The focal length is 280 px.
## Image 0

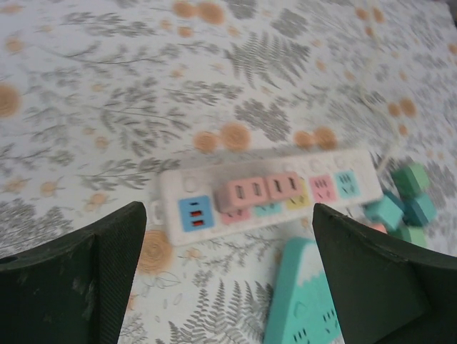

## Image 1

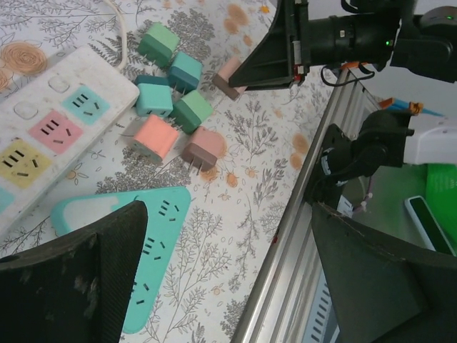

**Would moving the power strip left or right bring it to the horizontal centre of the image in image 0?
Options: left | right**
left

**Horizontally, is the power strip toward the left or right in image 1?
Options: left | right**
left

